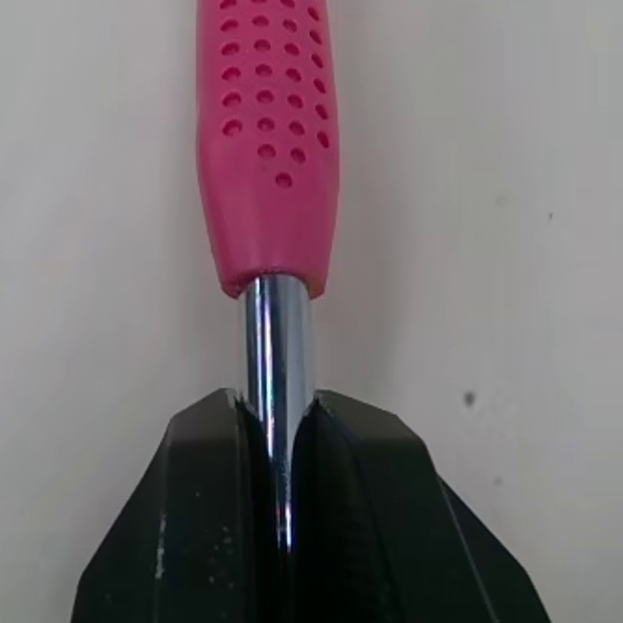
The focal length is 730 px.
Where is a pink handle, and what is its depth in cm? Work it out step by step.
Pixel: (265, 75)
Edge pixels: (198, 99), (334, 99)
Apparent size = 334 - 198 = 136 px
Actual size ~ 2.1 cm
Distance = focal length * actual size / apparent size = 730 * 2.1 / 136 = 11.3 cm
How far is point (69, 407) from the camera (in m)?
0.127
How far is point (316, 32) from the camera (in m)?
0.117
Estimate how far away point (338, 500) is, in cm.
7.4
